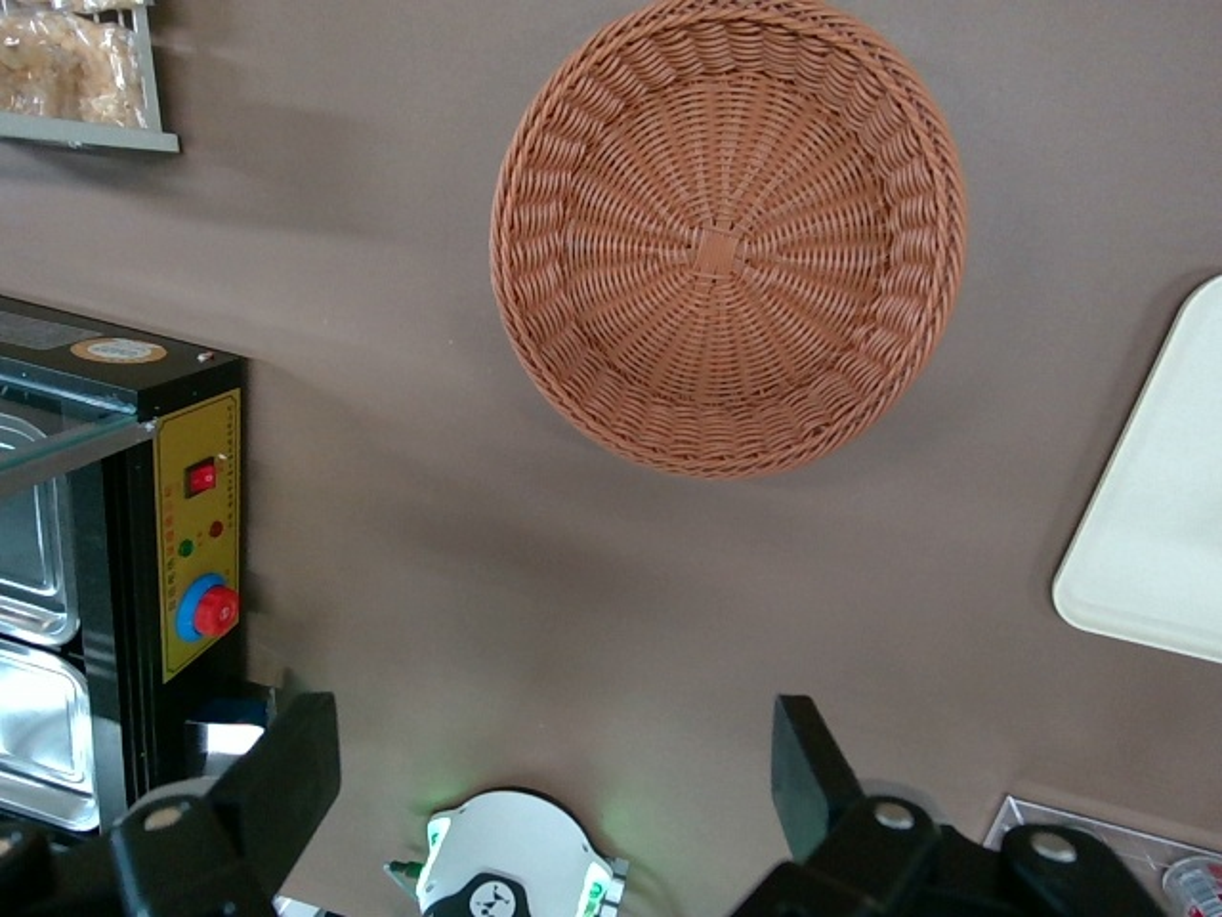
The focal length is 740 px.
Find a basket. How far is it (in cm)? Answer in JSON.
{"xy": [728, 211], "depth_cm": 48.8}
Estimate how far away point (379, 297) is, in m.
0.567
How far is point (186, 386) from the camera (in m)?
0.536
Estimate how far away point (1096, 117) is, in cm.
44.5
